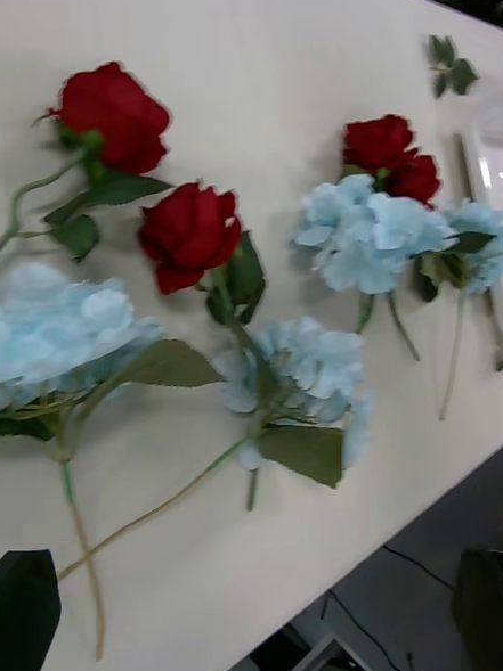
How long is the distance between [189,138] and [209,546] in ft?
1.256

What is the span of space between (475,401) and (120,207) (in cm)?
59.6

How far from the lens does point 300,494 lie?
1.545ft

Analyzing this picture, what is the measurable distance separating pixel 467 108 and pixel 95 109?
684 mm

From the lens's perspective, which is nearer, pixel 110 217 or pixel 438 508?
pixel 110 217

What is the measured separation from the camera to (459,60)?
74.0 cm

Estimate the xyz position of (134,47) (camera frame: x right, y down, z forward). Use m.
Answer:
(-0.105, -0.260, 0.403)

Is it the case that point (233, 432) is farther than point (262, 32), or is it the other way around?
point (262, 32)

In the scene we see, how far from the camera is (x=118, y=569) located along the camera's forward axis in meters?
0.355

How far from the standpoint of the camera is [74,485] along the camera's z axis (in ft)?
1.122

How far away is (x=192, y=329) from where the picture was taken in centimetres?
41.3

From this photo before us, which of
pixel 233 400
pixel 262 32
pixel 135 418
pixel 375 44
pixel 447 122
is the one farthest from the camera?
pixel 447 122

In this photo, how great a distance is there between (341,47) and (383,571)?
180.5 centimetres

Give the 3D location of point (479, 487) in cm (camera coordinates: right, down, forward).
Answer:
(110.6, 73.7, 212.9)

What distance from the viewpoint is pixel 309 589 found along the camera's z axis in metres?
0.468

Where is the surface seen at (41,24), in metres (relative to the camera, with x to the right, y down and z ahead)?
(-0.167, -0.248, 0.358)

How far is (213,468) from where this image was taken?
0.413 m

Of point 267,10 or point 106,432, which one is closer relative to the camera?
point 106,432

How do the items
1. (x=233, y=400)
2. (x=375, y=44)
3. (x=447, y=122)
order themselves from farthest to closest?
(x=447, y=122) → (x=375, y=44) → (x=233, y=400)

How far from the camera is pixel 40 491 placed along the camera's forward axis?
32.8 centimetres

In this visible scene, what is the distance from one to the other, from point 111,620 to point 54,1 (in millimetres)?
501

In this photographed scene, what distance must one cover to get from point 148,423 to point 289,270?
221 mm

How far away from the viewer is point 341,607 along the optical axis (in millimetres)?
1599
